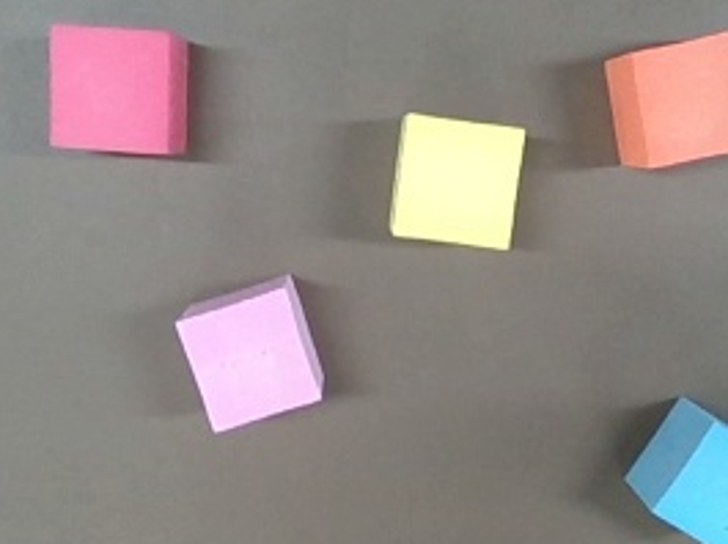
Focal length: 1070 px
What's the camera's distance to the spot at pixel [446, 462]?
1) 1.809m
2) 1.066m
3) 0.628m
3

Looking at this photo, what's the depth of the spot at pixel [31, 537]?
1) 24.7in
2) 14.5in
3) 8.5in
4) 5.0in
1

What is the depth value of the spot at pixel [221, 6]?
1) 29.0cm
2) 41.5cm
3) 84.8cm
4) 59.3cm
4

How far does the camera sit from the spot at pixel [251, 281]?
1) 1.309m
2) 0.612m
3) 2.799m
2

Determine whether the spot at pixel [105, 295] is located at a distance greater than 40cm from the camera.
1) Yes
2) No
1

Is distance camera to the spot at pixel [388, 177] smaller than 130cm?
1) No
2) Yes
2

